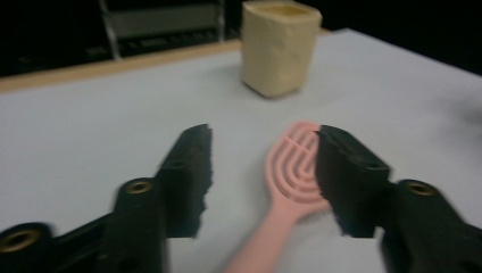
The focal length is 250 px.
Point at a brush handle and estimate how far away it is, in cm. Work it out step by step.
Position in the image: (255, 259)
Opposite edges: (250, 237), (276, 257)
Size in pixels = sqrt((276 - 250)**2 + (257 - 237)**2) = 33 px
Physical size ~ 2.1 cm
Distance = focal length * physical size / size in pixels = 250 * 2.1 / 33 = 15.9 cm
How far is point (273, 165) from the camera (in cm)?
22.0
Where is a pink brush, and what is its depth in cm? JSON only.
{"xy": [297, 199], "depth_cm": 19.9}
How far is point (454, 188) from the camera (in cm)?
25.0
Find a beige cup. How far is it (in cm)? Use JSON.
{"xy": [280, 31], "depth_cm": 29.4}
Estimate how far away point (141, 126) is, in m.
0.297
